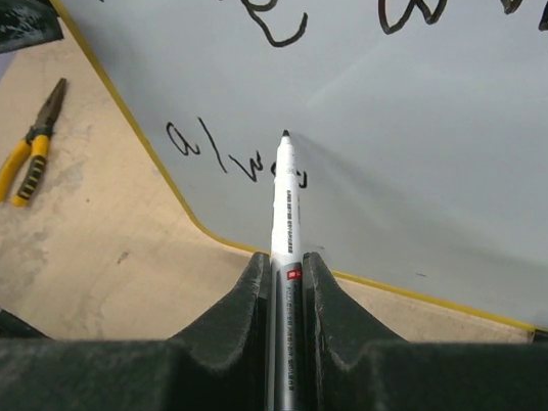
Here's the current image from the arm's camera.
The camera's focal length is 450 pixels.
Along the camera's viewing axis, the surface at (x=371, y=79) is 17cm out.
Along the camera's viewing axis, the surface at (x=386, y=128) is 18cm out.
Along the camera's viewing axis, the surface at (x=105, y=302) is 40cm out.
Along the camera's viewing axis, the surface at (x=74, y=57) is 55cm out.
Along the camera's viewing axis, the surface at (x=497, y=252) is 20cm out.
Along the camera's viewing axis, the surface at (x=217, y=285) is 35cm out.
